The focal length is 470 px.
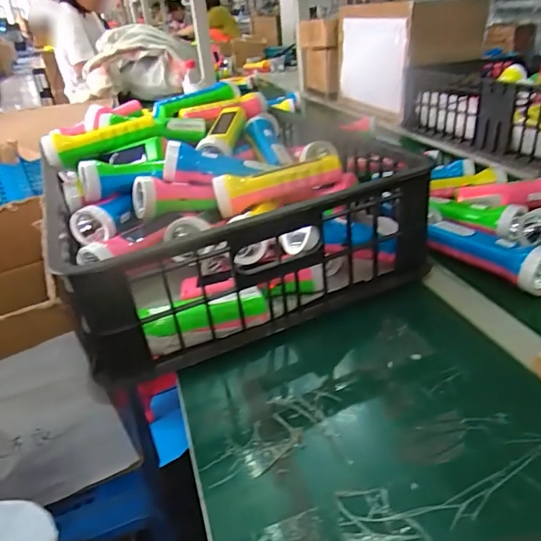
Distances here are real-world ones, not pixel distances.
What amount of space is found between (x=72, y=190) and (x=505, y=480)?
0.642 m

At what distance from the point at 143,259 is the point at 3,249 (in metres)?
0.479

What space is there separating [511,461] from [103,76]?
172.8 centimetres

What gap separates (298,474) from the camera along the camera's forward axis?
0.353m

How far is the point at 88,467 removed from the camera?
1.803ft

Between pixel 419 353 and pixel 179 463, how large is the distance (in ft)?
2.184

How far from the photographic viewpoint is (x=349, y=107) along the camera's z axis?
142.4cm

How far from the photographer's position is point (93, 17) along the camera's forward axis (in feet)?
7.016

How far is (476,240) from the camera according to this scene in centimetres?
56.7

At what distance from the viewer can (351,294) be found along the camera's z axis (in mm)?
522

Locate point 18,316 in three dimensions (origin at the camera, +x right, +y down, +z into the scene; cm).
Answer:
(-24.0, 4.4, 45.0)

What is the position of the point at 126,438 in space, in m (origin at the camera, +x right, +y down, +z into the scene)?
(-0.171, 0.200, 0.561)

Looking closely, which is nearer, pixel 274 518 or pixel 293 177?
pixel 274 518

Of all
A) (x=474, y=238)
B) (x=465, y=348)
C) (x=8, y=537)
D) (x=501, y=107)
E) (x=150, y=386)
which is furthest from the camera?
(x=150, y=386)

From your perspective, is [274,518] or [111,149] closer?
[274,518]

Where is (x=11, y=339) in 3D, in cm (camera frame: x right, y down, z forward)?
(-25.3, 6.7, 45.9)

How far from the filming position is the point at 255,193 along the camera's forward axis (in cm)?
58.8

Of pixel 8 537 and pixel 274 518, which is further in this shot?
pixel 274 518

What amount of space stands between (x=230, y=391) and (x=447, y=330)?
222 millimetres

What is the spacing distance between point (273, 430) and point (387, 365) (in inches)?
4.91

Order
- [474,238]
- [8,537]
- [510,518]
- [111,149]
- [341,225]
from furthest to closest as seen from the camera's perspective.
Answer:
[111,149]
[474,238]
[341,225]
[510,518]
[8,537]

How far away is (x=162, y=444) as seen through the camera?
4.340ft

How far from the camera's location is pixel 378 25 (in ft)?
4.102
